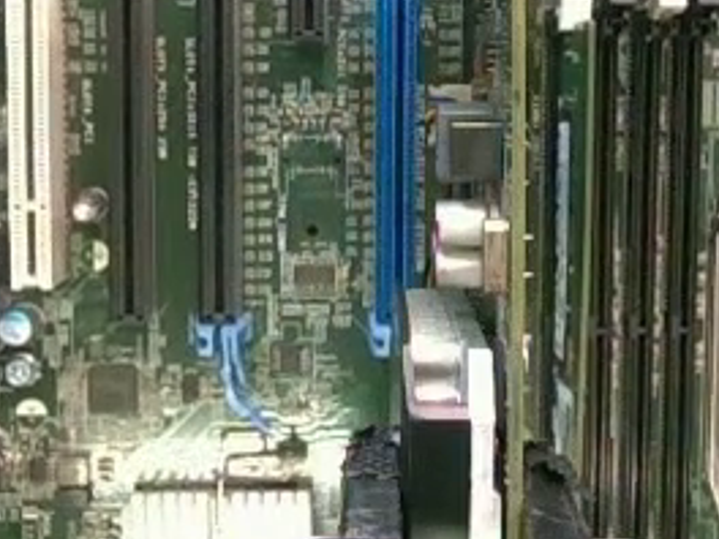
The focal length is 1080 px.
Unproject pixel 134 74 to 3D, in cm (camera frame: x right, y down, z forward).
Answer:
(-5.2, -4.5, 24.6)

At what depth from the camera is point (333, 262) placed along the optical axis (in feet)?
0.84

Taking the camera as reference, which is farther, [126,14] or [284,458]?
[284,458]

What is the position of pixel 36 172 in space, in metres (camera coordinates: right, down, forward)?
(-0.071, -0.022, 0.238)

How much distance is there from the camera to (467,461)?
0.444 feet

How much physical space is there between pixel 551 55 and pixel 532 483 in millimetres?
131

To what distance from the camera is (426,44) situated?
24.6 cm

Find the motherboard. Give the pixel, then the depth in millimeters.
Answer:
[284,273], 257 millimeters

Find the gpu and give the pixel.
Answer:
(453, 420)

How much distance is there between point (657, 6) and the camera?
0.23 m

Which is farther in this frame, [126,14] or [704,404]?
[704,404]

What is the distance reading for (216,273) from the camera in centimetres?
25.6

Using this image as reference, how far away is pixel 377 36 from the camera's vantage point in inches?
9.66

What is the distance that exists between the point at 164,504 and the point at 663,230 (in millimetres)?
135

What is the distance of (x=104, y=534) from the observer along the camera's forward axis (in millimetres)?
267

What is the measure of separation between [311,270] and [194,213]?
0.03 meters

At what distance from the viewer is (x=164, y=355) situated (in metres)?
0.26

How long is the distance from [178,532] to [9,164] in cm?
9.5
